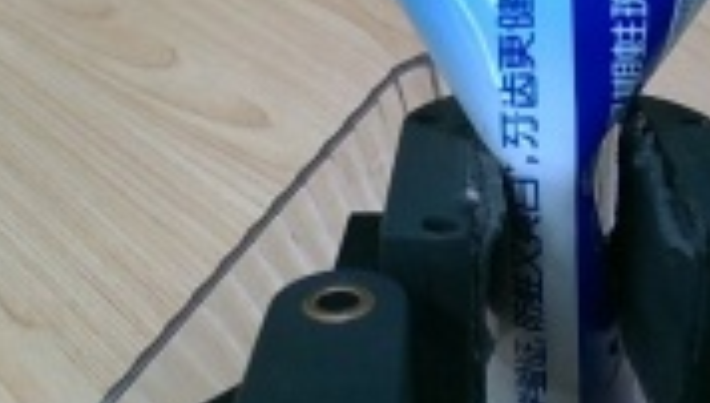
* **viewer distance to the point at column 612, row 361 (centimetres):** 9.1
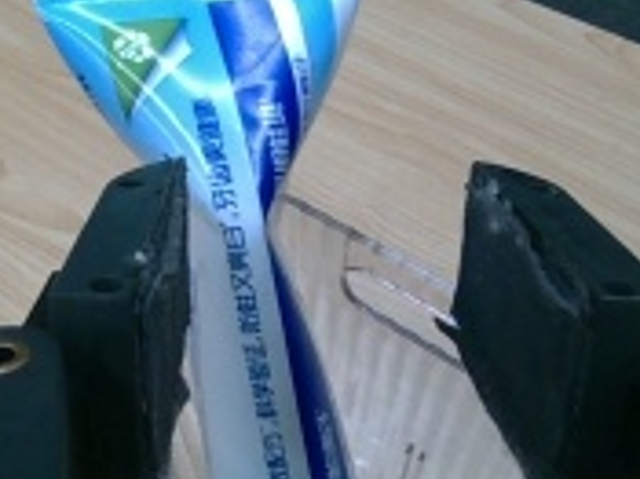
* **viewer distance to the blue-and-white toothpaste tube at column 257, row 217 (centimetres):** 11.7
